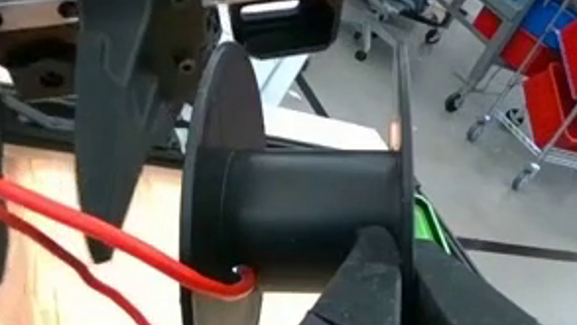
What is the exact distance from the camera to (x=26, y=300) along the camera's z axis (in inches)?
18.80

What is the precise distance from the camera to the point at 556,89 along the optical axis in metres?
3.103

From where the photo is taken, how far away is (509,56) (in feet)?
11.377

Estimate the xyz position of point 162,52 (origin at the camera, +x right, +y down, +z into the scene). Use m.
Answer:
(-0.035, -0.031, 0.181)

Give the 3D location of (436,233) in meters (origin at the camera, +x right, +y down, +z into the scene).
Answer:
(0.172, 0.082, 0.729)

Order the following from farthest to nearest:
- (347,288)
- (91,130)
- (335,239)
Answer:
(91,130) → (335,239) → (347,288)

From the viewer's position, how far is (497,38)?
11.335 feet

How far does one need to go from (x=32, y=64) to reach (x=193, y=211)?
0.109 meters

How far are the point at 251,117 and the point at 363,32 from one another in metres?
3.757

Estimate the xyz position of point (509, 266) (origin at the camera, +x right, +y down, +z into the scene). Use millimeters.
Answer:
(886, 417, 2490)

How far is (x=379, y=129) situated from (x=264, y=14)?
2.860 m

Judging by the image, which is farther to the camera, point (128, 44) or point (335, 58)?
point (335, 58)

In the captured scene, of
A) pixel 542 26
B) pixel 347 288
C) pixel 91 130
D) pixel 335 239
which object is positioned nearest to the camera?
pixel 347 288

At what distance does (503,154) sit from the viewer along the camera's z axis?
3.463m

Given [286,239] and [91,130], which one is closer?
[286,239]

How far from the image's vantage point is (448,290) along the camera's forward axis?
0.082 meters

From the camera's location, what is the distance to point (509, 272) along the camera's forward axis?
2.462m

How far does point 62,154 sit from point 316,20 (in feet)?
1.541

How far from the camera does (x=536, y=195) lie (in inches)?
125.92

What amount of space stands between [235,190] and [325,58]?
340.0 cm

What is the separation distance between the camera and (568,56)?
120.99 inches

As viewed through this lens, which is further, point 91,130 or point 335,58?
point 335,58

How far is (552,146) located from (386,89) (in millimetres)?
933
